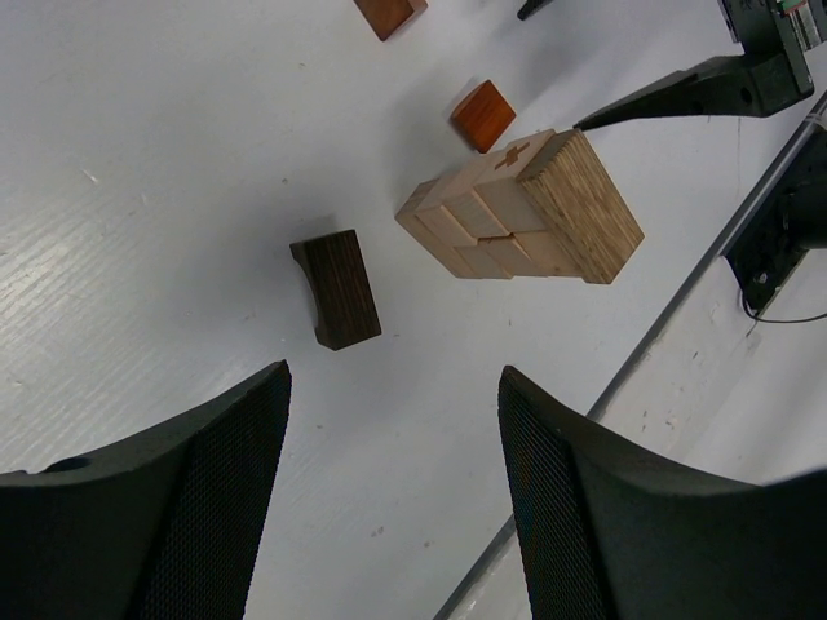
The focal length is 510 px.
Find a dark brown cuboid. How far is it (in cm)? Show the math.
Position in the image: (331, 261)
Opposite edges: (322, 237), (351, 344)
Apparent size = sqrt((351 - 322)^2 + (344 - 237)^2) = 111 px
Physical size: about 5.9 cm
Distance from the camera = focal length * physical size / apparent size = 510 * 5.9 / 111 = 27.1 cm
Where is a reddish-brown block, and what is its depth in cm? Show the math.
Position in the image: (483, 115)
Opposite edges: (466, 97), (500, 135)
Apparent size = sqrt((500 - 466)^2 + (135 - 97)^2) = 51 px
Physical size: about 3.2 cm
Distance from the camera = focal length * physical size / apparent size = 510 * 3.2 / 51 = 32.0 cm
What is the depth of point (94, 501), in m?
0.061
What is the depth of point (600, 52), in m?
0.375
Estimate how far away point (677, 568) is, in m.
0.054
